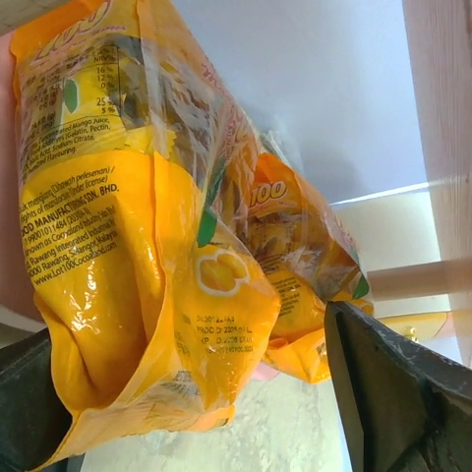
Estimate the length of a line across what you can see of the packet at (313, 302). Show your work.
Real size ≈ 15.6 cm
Edge pixels: (294, 171), (325, 379)
Apparent size = sqrt((325 - 294)^2 + (379 - 171)^2) = 210 px
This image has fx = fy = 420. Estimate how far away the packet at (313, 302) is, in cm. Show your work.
Distance from the camera = focal length * real size / apparent size = 420 * 15.6 / 210 = 31.2 cm
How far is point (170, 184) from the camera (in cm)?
11.7
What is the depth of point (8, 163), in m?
0.159
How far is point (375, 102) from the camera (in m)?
0.558
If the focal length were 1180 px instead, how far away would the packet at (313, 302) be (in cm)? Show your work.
Distance from the camera = focal length * real size / apparent size = 1180 * 15.6 / 210 = 87.7 cm
